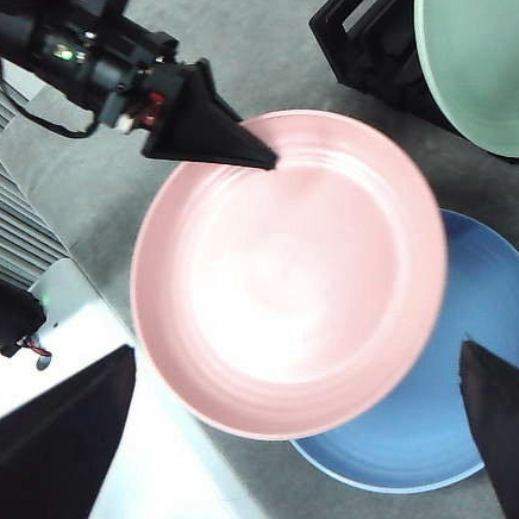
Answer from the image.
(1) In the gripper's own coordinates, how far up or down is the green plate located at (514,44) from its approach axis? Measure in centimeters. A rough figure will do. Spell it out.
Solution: Up: six centimetres
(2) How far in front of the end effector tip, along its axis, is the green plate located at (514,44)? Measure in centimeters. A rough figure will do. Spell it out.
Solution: Twenty-nine centimetres
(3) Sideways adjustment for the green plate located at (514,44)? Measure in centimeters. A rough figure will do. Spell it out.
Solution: Right: fifteen centimetres
